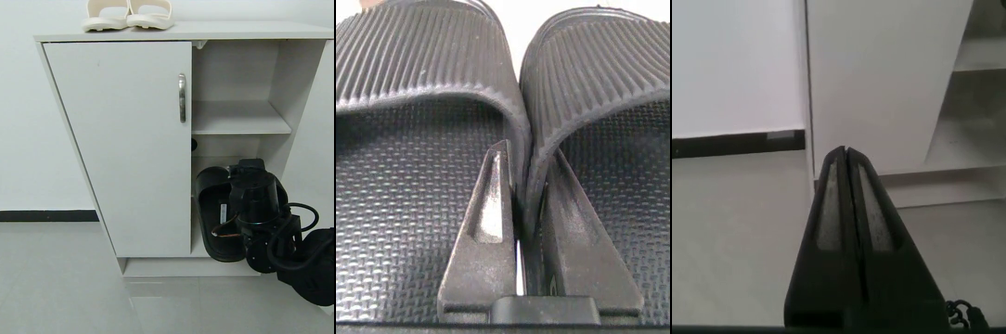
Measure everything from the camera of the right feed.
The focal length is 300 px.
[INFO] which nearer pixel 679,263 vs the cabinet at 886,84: the cabinet at 886,84
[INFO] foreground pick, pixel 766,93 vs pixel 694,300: pixel 694,300
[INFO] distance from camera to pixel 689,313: 46.0 cm
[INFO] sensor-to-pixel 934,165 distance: 55.4 cm
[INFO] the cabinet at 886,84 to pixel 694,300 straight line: 45.0 cm
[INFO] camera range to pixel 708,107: 62.4 cm
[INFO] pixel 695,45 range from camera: 54.6 cm
